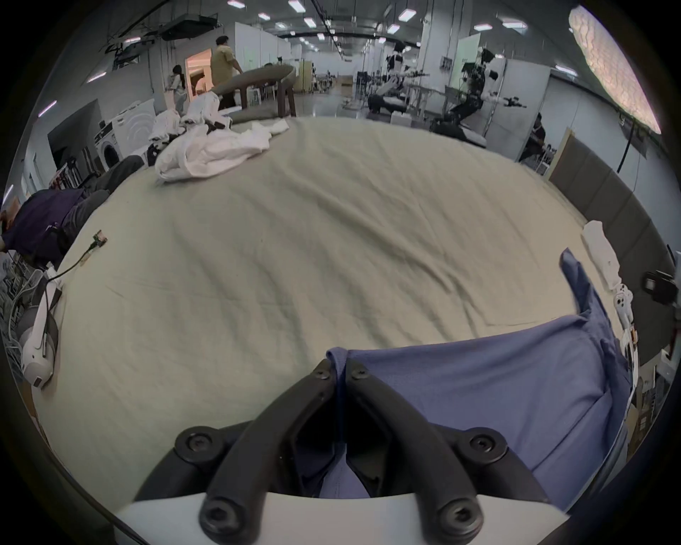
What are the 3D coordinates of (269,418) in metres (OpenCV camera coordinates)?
(-0.026, 0.052, 0.057)

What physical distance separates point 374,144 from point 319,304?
444mm

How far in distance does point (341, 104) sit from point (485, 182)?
14.881 feet

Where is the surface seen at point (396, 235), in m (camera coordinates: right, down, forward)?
(0.067, -0.045, 0.233)

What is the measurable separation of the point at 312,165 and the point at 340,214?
0.16 metres

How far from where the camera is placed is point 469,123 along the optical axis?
2.50m

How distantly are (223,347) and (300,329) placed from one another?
0.07m

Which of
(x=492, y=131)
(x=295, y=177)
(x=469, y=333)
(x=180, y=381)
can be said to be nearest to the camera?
(x=180, y=381)

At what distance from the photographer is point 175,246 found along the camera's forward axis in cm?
20.6

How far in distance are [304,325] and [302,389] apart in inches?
3.43

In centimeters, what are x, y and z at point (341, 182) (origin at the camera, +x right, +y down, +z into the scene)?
(0.1, -14.2, 29.8)

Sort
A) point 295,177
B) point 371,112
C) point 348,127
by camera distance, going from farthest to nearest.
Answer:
point 371,112 > point 348,127 > point 295,177

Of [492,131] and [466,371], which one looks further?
[492,131]

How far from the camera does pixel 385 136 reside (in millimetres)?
495

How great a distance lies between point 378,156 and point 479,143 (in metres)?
2.45

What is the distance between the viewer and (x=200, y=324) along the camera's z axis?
15.4cm

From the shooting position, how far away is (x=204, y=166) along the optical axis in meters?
0.30

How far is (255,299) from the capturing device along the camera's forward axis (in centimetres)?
17.3

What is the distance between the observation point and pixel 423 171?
0.36m

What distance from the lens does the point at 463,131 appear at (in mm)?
1666

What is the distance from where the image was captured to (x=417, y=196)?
0.29m

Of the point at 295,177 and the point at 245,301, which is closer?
the point at 245,301

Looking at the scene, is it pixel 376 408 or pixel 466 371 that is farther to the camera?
pixel 466 371
